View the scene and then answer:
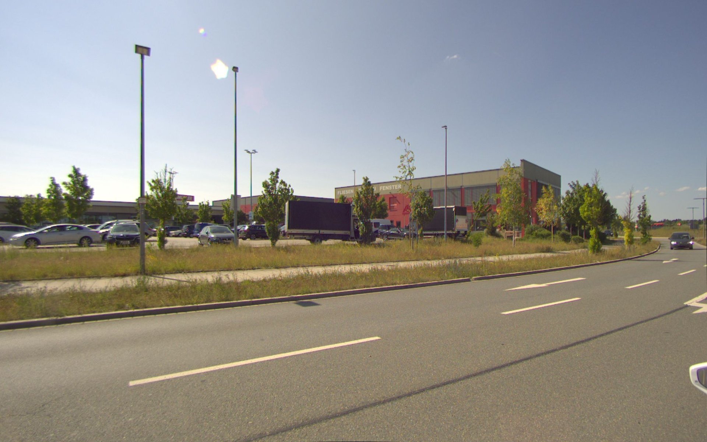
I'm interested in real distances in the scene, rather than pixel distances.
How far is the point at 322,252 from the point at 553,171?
215ft

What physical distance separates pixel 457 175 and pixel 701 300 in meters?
62.9

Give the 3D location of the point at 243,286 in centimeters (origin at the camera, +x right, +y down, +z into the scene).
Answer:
(-289, 155, 933)

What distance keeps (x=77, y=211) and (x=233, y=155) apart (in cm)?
1714

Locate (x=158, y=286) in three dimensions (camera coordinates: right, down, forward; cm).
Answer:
(-507, 153, 927)

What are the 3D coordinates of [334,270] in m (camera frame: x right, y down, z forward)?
(-0.73, 1.52, 12.11)

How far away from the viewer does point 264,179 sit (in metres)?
22.2

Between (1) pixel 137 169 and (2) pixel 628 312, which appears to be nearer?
(2) pixel 628 312

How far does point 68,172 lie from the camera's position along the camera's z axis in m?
29.2

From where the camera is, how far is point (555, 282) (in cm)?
1084

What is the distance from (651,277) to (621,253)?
44.9 feet

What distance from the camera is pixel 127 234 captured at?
2028 centimetres

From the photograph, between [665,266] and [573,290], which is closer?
[573,290]

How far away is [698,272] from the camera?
1305cm

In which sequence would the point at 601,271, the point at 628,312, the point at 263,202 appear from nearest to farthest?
the point at 628,312
the point at 601,271
the point at 263,202

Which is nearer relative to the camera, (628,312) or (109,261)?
(628,312)

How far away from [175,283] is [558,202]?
1900 inches

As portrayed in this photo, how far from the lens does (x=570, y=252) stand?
2145cm

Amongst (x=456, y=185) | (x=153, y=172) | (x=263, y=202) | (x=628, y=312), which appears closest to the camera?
(x=628, y=312)

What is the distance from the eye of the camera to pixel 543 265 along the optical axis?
15438 mm

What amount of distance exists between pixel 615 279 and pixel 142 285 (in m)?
13.6

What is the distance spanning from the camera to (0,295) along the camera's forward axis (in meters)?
7.75

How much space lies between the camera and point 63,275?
426 inches
